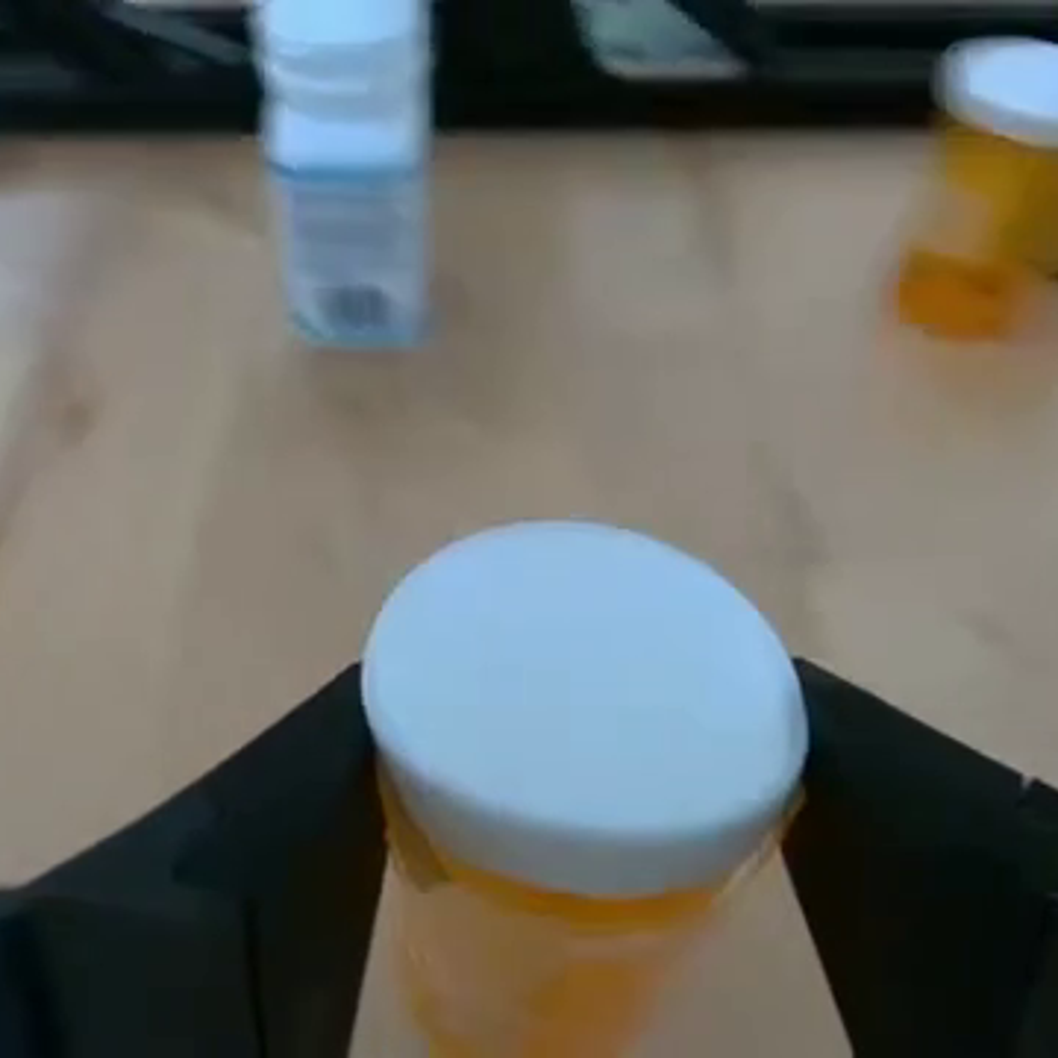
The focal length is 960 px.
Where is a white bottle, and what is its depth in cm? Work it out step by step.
Position in the image: (330, 160)
Opposite edges: (271, 173), (424, 173)
Size in pixels = 424 - 271 = 153 px
Actual size ≈ 3.7 cm
Depth = focal length × actual size / size in pixels = 960 × 3.7 / 153 = 23.2 cm
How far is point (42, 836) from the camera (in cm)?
17.8
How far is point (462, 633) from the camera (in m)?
0.095
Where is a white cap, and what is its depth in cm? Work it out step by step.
Position in the image: (583, 695)
Opposite edges: (368, 709), (800, 709)
Size in pixels = 800 - 368 = 432 px
Actual size ≈ 4.1 cm
Depth = focal length × actual size / size in pixels = 960 × 4.1 / 432 = 9.1 cm
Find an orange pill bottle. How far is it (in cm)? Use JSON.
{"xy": [1041, 104], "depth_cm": 23.0}
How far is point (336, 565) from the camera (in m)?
0.221
